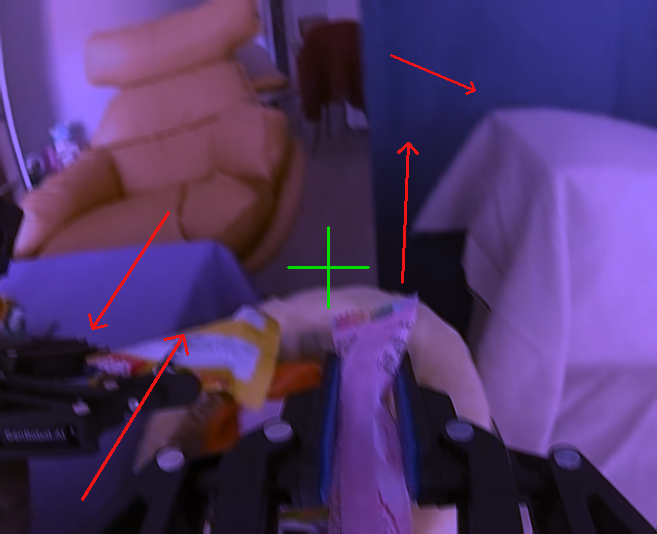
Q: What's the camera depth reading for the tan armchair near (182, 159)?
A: 93.8 cm
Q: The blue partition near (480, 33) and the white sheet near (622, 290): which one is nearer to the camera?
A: the white sheet
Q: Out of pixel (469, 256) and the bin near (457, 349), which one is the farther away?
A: pixel (469, 256)
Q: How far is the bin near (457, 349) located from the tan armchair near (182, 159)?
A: 95.7 cm
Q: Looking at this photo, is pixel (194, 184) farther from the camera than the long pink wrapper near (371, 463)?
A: yes
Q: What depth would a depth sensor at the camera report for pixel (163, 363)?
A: 15.4 cm
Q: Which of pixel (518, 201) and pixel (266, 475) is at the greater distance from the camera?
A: pixel (518, 201)
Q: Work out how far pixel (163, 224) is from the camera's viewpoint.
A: 63.3 cm
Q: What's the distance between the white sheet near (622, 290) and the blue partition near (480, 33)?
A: 34.7 cm
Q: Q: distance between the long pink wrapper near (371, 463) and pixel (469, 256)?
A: 30.8 cm
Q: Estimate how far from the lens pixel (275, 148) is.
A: 62.8 cm
